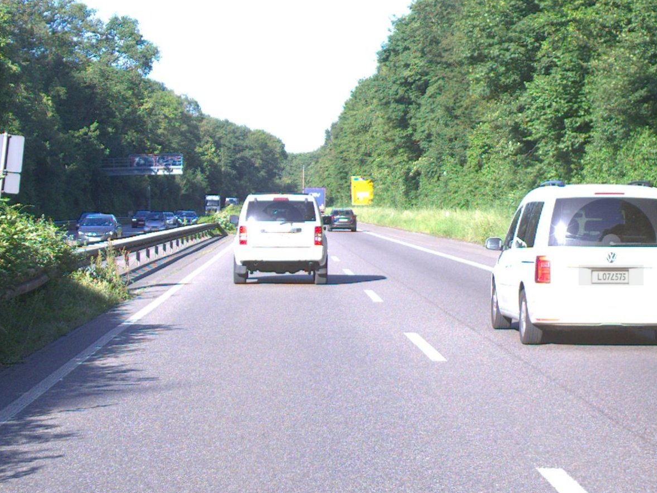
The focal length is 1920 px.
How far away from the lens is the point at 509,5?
79.7 m

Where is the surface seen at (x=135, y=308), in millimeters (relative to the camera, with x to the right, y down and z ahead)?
(-2699, 864, 26758)

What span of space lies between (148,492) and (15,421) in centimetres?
346

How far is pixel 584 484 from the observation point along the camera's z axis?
10.4 meters

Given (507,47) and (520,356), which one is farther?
(507,47)

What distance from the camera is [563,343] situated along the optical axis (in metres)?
20.3

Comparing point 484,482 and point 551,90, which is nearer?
point 484,482

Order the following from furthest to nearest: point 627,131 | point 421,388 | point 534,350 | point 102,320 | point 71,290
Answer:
point 627,131, point 71,290, point 102,320, point 534,350, point 421,388

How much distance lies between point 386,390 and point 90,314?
9.39 metres

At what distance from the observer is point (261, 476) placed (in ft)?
34.9

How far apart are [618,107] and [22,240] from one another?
45.8 metres

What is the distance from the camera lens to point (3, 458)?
11240mm

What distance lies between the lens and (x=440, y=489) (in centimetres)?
1026

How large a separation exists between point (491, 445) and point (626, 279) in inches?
310

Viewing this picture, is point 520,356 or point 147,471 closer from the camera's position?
point 147,471

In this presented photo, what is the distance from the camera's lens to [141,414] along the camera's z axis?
1362cm

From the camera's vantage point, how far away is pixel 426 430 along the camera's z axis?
42.7 feet

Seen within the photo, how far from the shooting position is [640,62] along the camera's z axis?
5751 centimetres

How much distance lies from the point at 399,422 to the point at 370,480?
2760mm

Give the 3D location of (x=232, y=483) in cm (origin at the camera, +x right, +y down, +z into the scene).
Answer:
(-52, 128, 1046)

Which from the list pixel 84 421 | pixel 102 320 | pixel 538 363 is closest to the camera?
pixel 84 421

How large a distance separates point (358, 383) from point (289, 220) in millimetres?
19761

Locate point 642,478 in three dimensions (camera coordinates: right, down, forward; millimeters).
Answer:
(1748, 1281, 10713)
